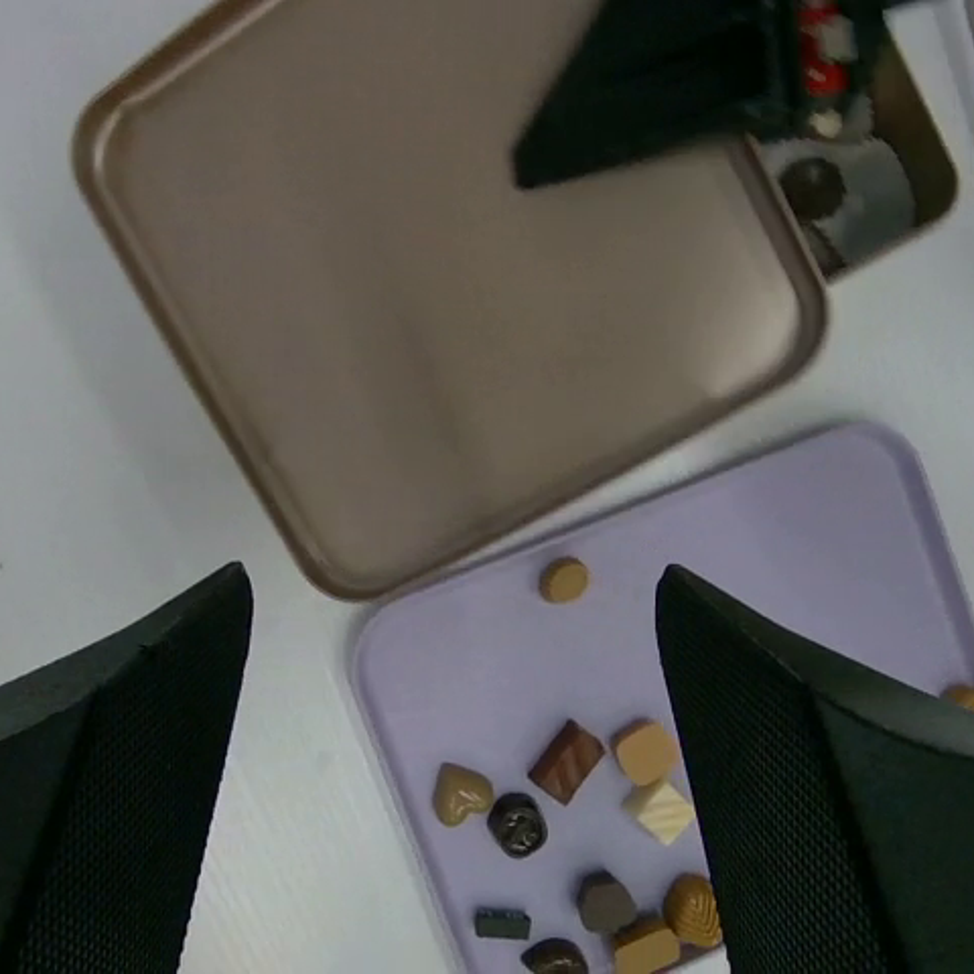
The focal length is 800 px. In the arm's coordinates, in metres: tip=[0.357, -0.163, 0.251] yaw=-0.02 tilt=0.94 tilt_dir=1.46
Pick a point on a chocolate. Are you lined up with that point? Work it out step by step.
Chocolate: at (516, 820)
Spot straight below the gripper: (412, 565)
Offset right in the image ≈ 0.055 m
Offset up in the image ≈ -0.124 m
Image right, in the arm's axes = (cos(yaw), sin(yaw)) = (cos(-0.02), sin(-0.02)) = (1.000, -0.020)
Image up, in the arm's axes = (-sin(yaw), cos(yaw)) = (0.020, 1.000)
Move = offset right · image right + offset up · image up = 0.055 · (1.000, -0.020) + (-0.124) · (0.020, 1.000) = (0.053, -0.125) m
New position = tip + move = (0.357, -0.163) + (0.053, -0.125) = (0.410, -0.288) m
Distance to move = √(0.053² + (-0.125)²) = 0.136 m
Lined up (within 0.02 m)? 0.136 ≥ 0.02, so no
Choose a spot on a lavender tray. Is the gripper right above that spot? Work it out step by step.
Lavender tray: at (822, 532)
Spot straight below the gripper: (412, 565)
Offset right in the image ≈ 0.217 m
Offset up in the image ≈ 0.011 m
Image right, in the arm's axes = (cos(yaw), sin(yaw)) = (cos(-0.02), sin(-0.02)) = (1.000, -0.020)
Image up, in the arm's axes = (-sin(yaw), cos(yaw)) = (0.020, 1.000)
Move = offset right · image right + offset up · image up = 0.217 · (1.000, -0.020) + 0.011 · (0.020, 1.000) = (0.217, 0.007) m
New position = tip + move = (0.357, -0.163) + (0.217, 0.007) = (0.574, -0.156) m
Distance to move = √(0.217² + 0.007²) = 0.217 m
Lined up (within 0.02 m)? 0.217 ≥ 0.02, so no
